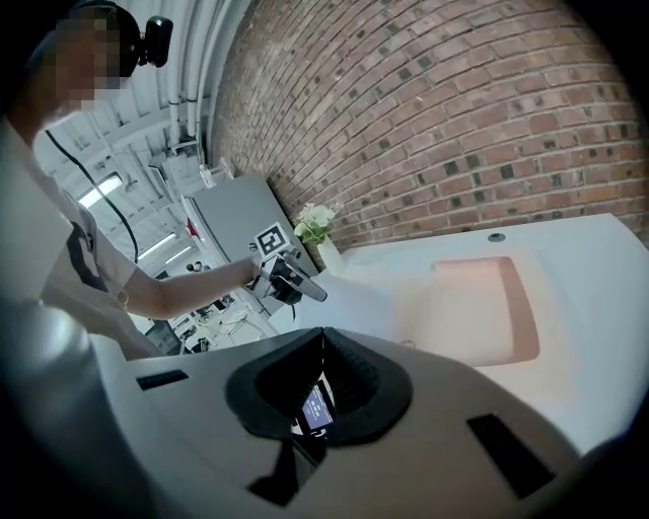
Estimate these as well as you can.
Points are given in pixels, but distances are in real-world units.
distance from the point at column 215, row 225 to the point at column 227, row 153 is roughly 116.5 cm
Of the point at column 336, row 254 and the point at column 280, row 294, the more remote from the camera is the point at column 336, row 254.
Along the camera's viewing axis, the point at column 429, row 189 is 47.1 cm out.
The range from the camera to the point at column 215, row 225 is 79.2 cm.
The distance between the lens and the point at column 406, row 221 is 60.2 cm.
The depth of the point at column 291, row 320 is 53.8 cm.
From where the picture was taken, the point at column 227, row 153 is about 133.7 cm away.
